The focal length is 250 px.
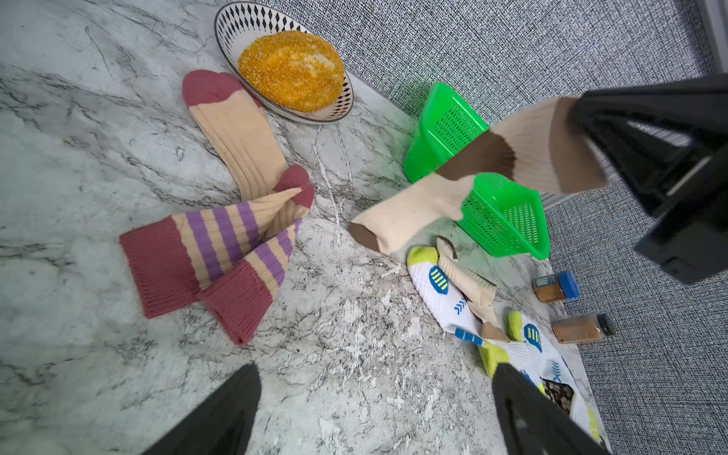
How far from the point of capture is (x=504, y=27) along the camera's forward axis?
0.512 meters

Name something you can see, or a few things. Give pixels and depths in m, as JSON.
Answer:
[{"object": "sock", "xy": [410, 212], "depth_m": 0.297}]

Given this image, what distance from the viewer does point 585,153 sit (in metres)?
0.180

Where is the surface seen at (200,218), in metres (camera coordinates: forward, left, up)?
(0.232, 0.156, 0.011)

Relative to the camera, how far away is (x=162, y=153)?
262 millimetres

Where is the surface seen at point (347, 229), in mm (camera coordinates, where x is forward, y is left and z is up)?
(363, 35, 2)

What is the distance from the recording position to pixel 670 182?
0.145 meters

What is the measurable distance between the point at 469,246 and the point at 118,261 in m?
0.523

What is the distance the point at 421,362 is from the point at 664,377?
637mm

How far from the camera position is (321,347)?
0.913 feet

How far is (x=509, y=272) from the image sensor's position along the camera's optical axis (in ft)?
1.918

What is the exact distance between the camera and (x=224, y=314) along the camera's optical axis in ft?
0.704

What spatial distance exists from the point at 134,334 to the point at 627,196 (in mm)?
1071

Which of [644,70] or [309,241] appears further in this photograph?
[644,70]

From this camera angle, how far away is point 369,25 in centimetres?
51.4

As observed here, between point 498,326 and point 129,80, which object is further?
point 498,326

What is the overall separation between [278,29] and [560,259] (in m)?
0.937

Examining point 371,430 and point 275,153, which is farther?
point 275,153
